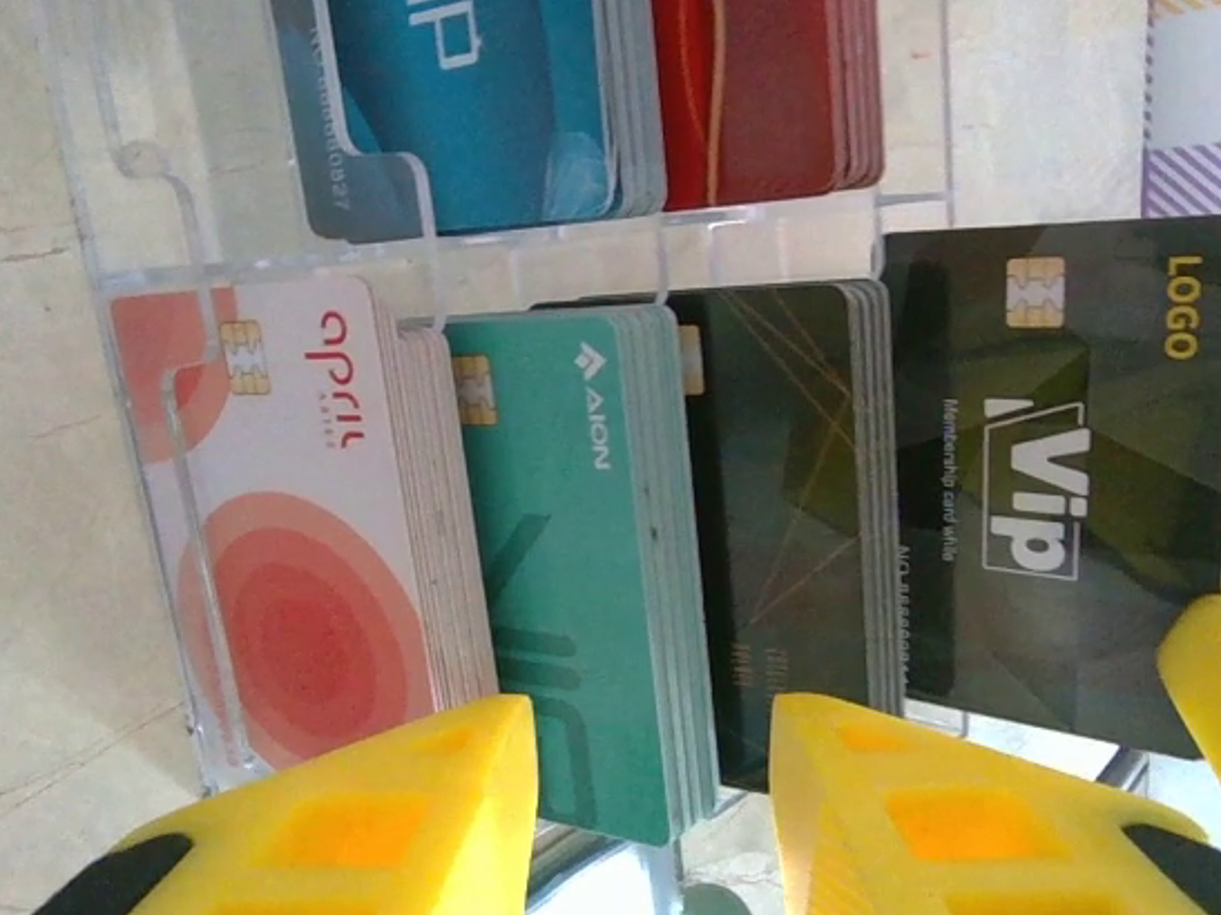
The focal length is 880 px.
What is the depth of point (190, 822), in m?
0.07
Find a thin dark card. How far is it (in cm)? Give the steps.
Position in the image: (1063, 351)
Endpoints: (1042, 724), (1062, 227)
Span in the image = √((1062 - 1042)² + (724 - 227)²) = 497 px
Real span ≈ 8.7 cm
Depth = focal length × real span / span in the image = 880 × 8.7 / 497 = 15.4 cm
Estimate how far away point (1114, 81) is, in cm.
50.1
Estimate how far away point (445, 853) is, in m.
0.06
